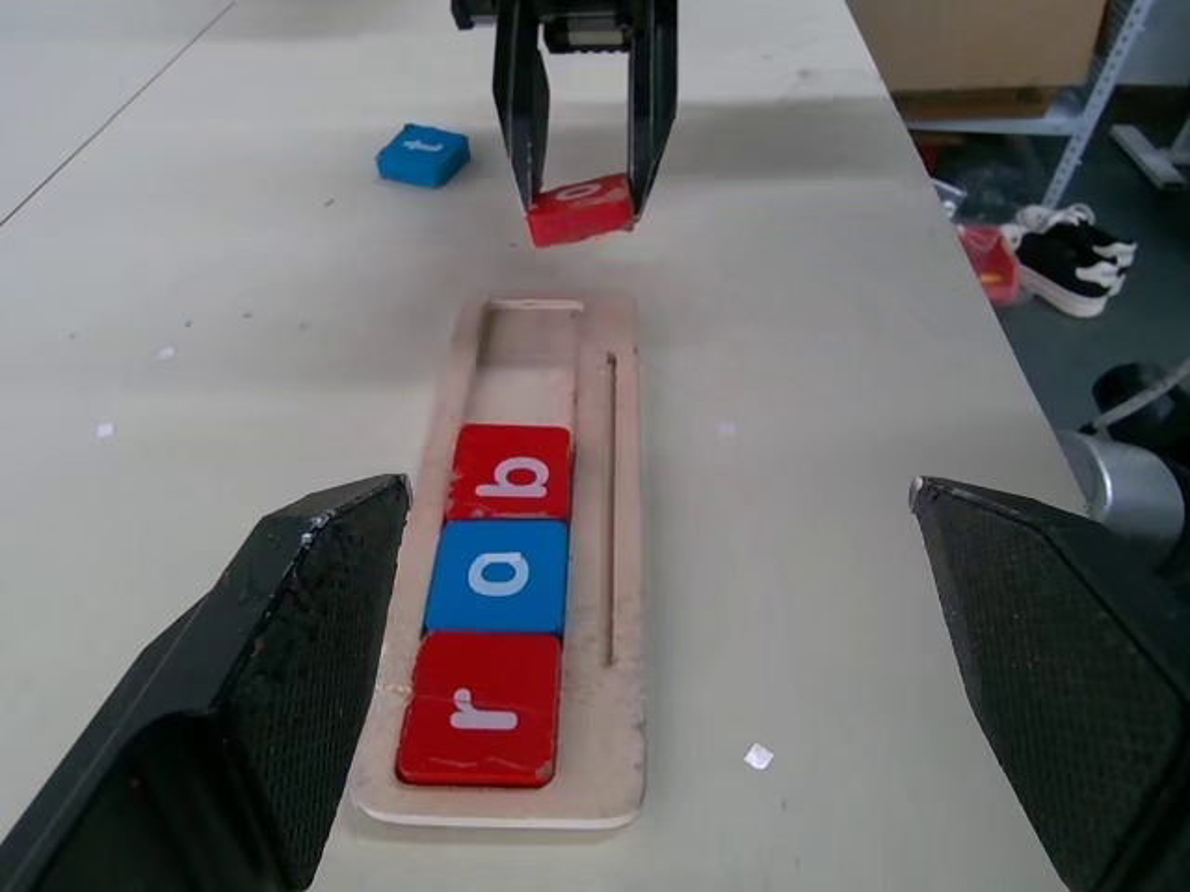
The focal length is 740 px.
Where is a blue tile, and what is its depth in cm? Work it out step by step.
Position in the image: (423, 155)
Edges: (384, 148), (466, 164)
Size in pixels = √((466 − 384)² + (164 − 148)²) = 84 px
Actual size ≈ 3.4 cm
Depth = focal length × actual size ÷ size in pixels = 740 × 3.4 ÷ 84 = 30.0 cm
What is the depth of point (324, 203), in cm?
29.3
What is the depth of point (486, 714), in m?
0.15
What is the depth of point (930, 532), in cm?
9.9
